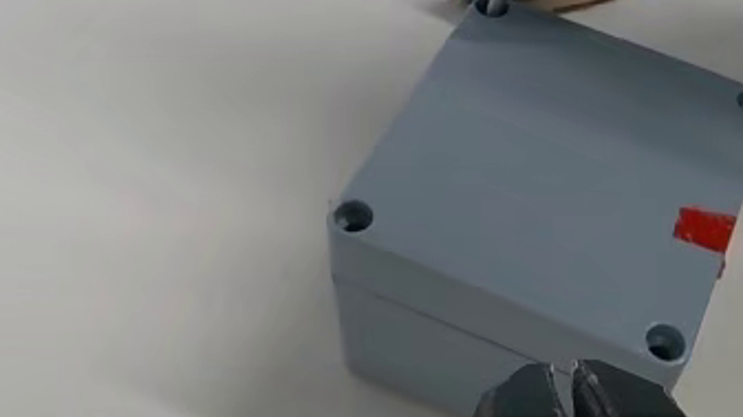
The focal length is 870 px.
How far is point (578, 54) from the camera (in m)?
0.187
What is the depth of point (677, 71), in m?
0.187
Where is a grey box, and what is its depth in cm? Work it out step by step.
Position in the image: (503, 234)
Endpoints: (365, 164), (712, 289)
Apparent span = √((712 - 365)² + (289 - 164)²) = 369 px
True span ≈ 6.9 cm
Distance = focal length × true span / apparent span = 870 × 6.9 / 369 = 16.3 cm
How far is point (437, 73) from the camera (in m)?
0.179
